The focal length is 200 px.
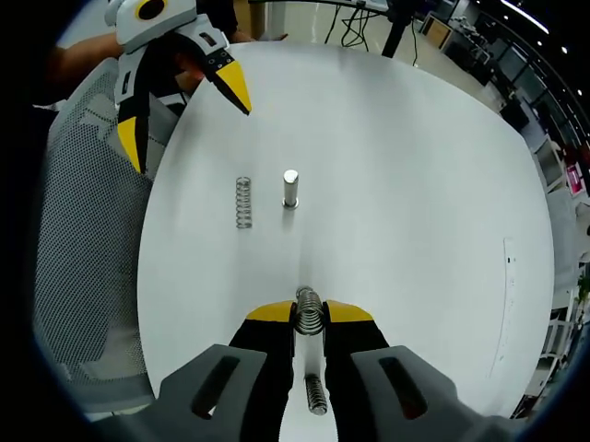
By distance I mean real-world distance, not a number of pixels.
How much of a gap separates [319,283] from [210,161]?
182 millimetres

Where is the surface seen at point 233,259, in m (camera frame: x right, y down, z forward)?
(-0.066, 0.039, 0.178)

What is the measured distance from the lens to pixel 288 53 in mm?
293

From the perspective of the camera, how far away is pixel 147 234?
0.177m

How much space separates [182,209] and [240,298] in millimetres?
116

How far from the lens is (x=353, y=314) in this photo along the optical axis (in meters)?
0.086

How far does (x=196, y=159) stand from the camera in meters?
0.208

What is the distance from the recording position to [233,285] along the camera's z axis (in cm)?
17.0

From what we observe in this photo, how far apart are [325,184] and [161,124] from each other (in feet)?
0.851

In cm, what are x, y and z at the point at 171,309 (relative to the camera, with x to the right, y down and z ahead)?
(-13.8, 9.6, 15.6)

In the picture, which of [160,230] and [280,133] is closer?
[160,230]

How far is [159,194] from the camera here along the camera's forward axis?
0.192 metres

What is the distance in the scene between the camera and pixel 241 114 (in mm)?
232

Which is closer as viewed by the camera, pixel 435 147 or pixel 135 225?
pixel 135 225

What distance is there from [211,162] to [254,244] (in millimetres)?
113

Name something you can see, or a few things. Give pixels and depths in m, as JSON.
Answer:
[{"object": "spring", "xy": [310, 310], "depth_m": 0.106}]

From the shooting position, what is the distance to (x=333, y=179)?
210 millimetres
